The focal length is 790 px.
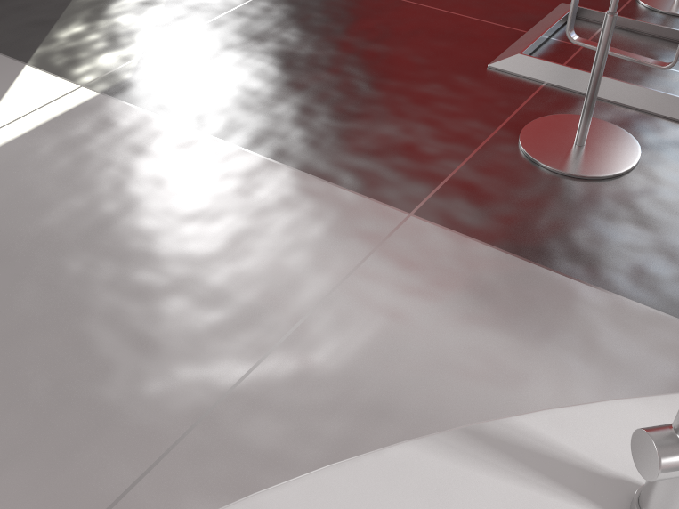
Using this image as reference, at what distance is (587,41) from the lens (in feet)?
9.22

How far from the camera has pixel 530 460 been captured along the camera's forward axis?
0.73 m

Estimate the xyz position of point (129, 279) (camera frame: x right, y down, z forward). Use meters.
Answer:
(-0.60, 0.07, 2.24)

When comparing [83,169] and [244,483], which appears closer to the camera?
[244,483]

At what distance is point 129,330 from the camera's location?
2.08 m

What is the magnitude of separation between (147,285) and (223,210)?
0.40m

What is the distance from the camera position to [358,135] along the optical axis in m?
2.87

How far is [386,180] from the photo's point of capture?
104 inches

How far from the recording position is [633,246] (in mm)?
2393

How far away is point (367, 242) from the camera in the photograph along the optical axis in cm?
239

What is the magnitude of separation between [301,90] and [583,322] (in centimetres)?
153

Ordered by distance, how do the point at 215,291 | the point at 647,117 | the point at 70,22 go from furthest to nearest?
1. the point at 70,22
2. the point at 647,117
3. the point at 215,291

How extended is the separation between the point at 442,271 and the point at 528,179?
0.59 m

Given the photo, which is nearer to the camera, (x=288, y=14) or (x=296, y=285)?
(x=296, y=285)

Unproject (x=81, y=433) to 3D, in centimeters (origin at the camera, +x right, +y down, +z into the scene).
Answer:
(-60, 42, 182)

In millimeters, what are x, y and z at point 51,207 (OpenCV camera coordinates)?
(-919, -149, 2502)

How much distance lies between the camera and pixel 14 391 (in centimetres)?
192

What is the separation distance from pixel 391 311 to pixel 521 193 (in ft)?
2.39

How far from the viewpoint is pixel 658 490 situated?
0.64m

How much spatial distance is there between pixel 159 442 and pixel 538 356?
97 centimetres

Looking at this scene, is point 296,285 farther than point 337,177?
No

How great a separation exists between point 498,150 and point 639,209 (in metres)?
0.52

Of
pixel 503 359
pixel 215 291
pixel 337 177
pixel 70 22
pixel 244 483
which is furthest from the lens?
pixel 70 22
